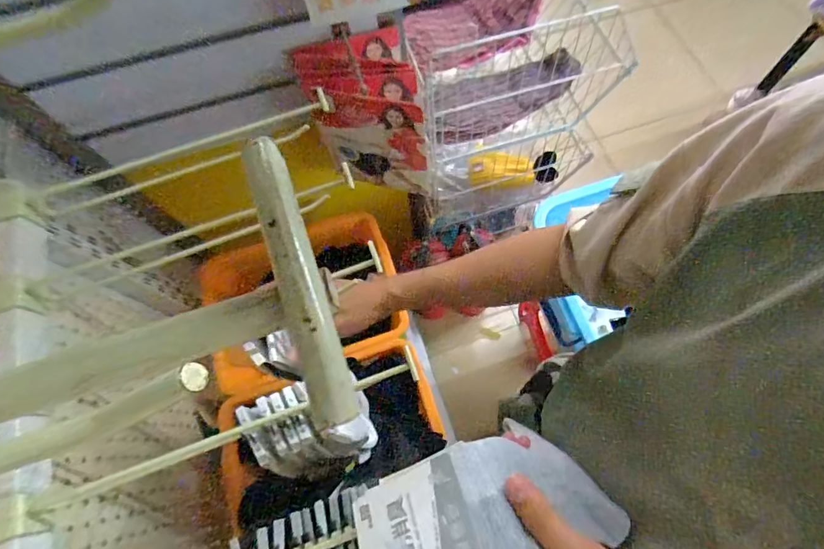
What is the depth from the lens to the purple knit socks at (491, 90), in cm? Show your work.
Opposite edges: (434, 118), (581, 72)
Real size parallel to the image plane ~ 33.6 cm
Size in pixels = sqrt((581 - 434)**2 + (118 - 72)**2) = 154 px
Focal length ~ 440 px
Distance from the camera = focal length * real size / size in pixels = 440 * 33.6 / 154 = 96.0 cm
